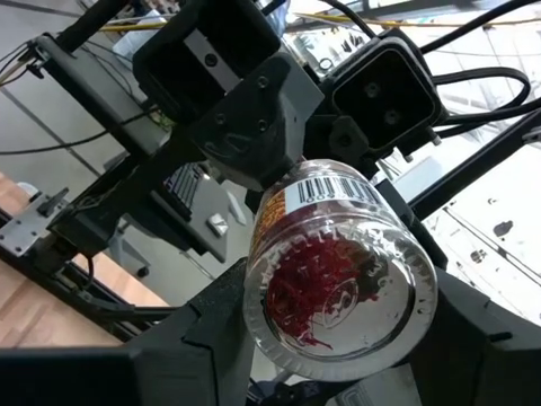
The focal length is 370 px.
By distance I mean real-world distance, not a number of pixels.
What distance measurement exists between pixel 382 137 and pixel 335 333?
146 mm

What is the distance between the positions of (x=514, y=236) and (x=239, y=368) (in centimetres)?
471.7

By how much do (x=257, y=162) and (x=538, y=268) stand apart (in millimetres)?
4618

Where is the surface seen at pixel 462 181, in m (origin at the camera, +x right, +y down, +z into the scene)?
(0.348, -0.040, 0.641)

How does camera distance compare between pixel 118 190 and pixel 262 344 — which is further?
pixel 118 190

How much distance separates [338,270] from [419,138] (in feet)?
0.49

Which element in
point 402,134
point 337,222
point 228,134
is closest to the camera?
point 337,222

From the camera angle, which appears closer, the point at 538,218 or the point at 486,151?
the point at 486,151

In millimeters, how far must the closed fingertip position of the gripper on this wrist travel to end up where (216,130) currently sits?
82

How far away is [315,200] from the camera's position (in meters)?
0.08

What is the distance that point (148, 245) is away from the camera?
2642mm

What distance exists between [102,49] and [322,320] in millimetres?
1373

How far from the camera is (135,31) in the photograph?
122.3 cm

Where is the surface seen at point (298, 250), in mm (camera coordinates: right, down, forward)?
(5, 9, 70)

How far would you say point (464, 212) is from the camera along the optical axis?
4692 millimetres

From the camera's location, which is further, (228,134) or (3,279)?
(3,279)

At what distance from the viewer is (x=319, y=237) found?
6.8 centimetres

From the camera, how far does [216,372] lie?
0.06 m

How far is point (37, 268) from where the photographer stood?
2.044ft

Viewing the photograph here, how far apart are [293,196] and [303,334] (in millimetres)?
31

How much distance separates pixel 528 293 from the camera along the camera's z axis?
145.77 inches

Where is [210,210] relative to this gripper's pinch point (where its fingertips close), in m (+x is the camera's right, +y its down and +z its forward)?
(-0.235, 0.007, 1.251)

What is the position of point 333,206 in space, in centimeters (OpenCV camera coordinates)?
(1.3, 0.1, 7.5)

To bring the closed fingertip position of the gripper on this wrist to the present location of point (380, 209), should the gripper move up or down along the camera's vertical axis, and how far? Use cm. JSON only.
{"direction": "up", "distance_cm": 1.9}

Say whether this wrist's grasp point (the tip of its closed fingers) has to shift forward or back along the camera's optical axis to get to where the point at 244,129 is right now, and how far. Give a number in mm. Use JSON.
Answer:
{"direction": "forward", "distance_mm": 50}

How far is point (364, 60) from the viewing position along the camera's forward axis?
18.6 cm

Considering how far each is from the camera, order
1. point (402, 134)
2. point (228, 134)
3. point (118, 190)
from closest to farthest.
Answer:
1. point (228, 134)
2. point (402, 134)
3. point (118, 190)
